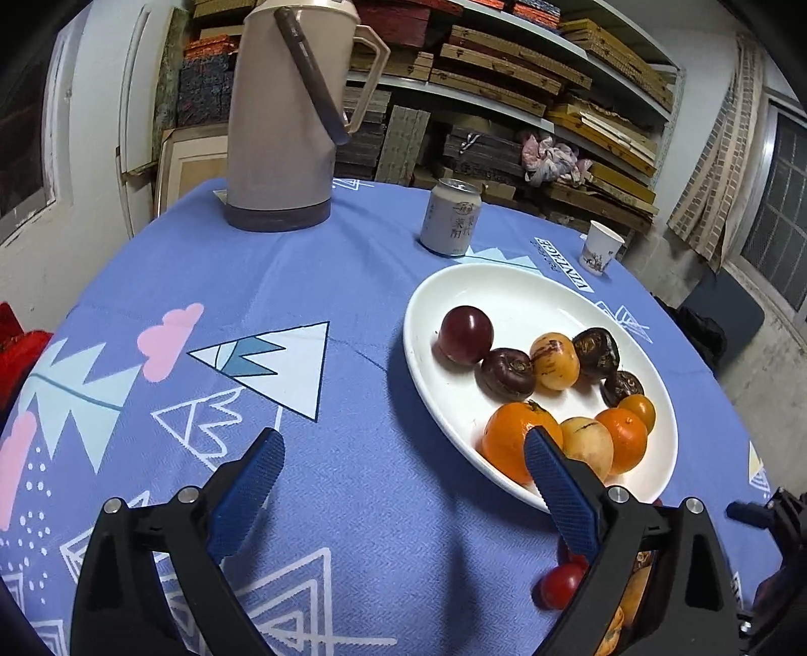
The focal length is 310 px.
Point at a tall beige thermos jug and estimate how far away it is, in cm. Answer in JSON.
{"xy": [283, 111], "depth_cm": 25.2}
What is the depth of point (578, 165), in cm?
112.6
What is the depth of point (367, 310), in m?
0.263
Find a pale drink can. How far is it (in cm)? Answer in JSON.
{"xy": [452, 217], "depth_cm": 34.0}
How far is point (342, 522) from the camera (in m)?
0.136
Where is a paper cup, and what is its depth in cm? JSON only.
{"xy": [600, 248], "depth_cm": 44.6}
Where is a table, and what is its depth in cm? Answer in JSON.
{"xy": [313, 283], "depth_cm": 27.8}
